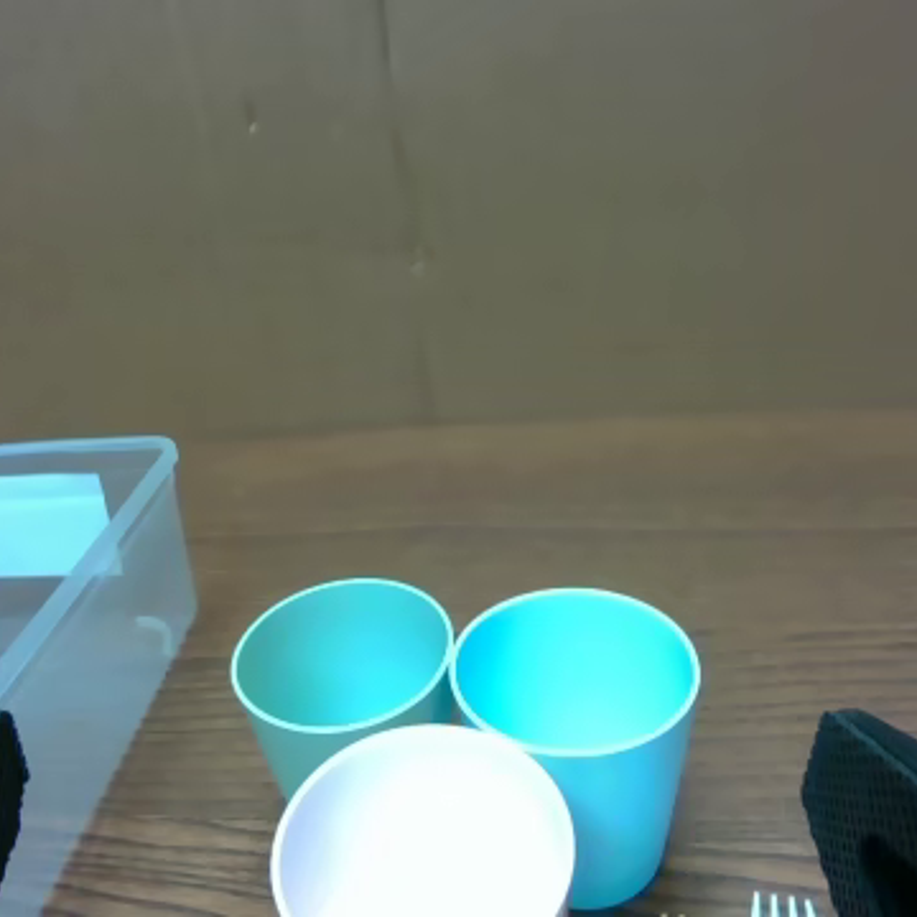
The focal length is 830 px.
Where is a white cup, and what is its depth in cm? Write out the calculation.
Pixel: (424, 824)
Edge pixels: (281, 820), (569, 820)
Apparent size = 569 - 281 = 288 px
Real size: about 7.4 cm
Depth = focal length * real size / apparent size = 830 * 7.4 / 288 = 21.3 cm
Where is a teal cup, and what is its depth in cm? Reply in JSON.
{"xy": [576, 676], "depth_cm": 29.6}
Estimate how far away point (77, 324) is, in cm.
64.8
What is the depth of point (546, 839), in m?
0.206
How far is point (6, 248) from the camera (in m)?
0.627
